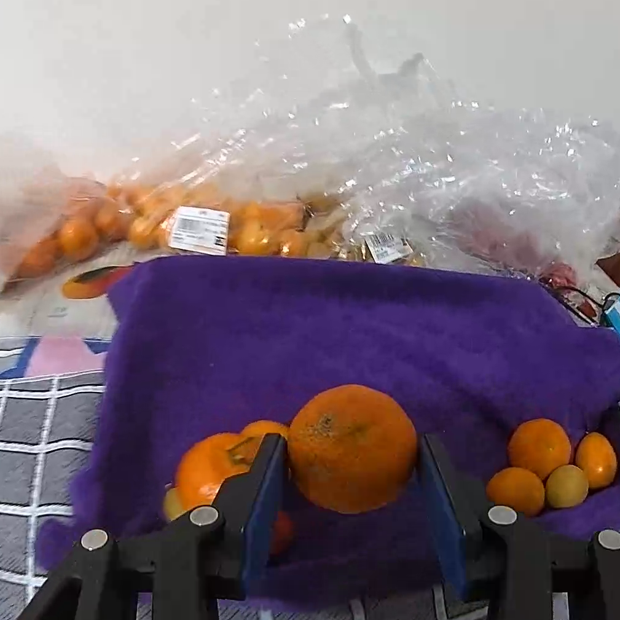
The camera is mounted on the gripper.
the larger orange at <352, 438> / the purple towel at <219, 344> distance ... 15.6cm
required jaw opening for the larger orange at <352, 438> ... 3.9cm
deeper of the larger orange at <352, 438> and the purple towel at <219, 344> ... The purple towel
